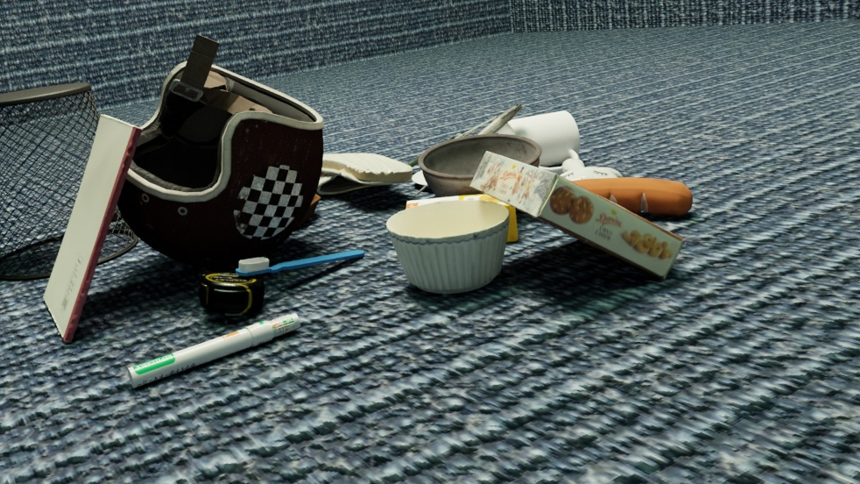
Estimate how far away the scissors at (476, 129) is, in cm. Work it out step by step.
Edges: (414, 184), (518, 103)
Physical size parallel to the image plane ≈ 17.9 cm
Size in pixels = √((518 - 414)² + (184 - 103)²) = 132 px
Focal length ≈ 800 px
Distance = focal length · physical size / size in pixels = 800 · 17.9 / 132 = 108.5 cm
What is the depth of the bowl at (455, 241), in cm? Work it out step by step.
Edges: (386, 226), (508, 226)
Physical size parallel to the image plane ≈ 11.5 cm
Size in pixels = 508 - 386 = 122 px
Distance = focal length · physical size / size in pixels = 800 · 11.5 / 122 = 75.4 cm
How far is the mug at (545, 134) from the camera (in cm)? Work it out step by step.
Edges: (498, 132), (579, 132)
Physical size parallel to the image plane ≈ 11.3 cm
Size in pixels = 579 - 498 = 81 px
Distance = focal length · physical size / size in pixels = 800 · 11.3 / 81 = 111.6 cm
